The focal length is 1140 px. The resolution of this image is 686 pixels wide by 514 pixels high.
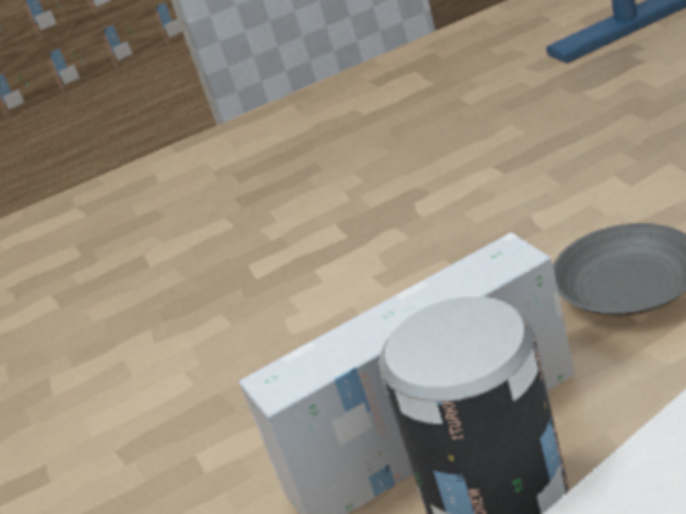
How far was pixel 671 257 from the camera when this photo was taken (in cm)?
70.8

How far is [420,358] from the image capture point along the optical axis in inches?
20.64

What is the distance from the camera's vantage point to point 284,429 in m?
0.569

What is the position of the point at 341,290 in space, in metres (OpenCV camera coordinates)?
(-0.001, 0.023, 0.792)

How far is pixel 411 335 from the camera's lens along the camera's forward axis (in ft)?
1.773

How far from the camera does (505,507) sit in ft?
1.760

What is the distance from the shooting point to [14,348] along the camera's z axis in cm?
84.4

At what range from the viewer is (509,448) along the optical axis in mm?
520

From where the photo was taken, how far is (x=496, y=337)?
522 millimetres

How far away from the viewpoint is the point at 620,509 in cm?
50.5
